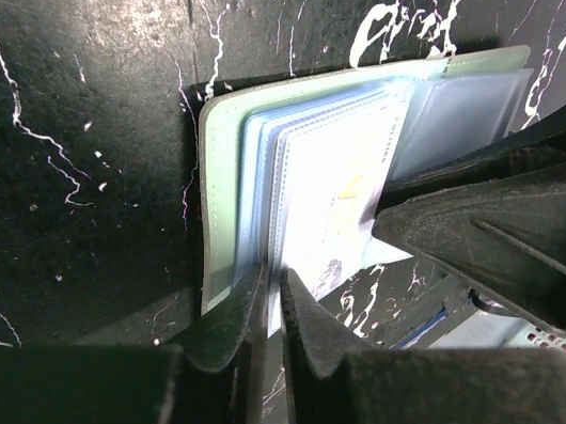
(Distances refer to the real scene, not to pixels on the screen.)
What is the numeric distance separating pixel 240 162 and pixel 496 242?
0.103 metres

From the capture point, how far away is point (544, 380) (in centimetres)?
3.2

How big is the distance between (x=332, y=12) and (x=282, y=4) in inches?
0.71

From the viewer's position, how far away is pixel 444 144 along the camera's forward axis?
0.182 meters

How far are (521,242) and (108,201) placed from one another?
0.138 meters

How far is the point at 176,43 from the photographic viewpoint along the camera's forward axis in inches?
3.76

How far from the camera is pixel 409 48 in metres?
0.146

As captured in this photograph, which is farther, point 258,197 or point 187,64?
point 258,197

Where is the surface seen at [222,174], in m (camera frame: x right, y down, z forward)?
(-0.017, -0.011, 0.119)

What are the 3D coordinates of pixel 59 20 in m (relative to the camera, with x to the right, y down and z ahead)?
(-0.043, -0.037, 0.079)

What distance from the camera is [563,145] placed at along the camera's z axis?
0.154m

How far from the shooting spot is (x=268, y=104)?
0.117m

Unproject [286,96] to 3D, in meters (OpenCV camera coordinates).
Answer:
(0.001, -0.033, 0.120)

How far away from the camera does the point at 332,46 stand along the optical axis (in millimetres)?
124

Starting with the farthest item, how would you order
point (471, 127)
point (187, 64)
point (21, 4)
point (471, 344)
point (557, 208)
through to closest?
point (471, 344), point (471, 127), point (557, 208), point (187, 64), point (21, 4)

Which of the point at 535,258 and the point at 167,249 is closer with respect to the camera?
the point at 167,249

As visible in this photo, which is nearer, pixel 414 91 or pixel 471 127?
pixel 414 91

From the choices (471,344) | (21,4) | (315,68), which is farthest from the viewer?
(471,344)

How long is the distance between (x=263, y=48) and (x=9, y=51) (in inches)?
2.29

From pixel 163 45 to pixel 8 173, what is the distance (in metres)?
0.044

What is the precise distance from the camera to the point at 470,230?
15.6cm

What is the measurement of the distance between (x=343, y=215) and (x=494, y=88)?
9.2 cm

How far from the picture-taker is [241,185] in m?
0.125
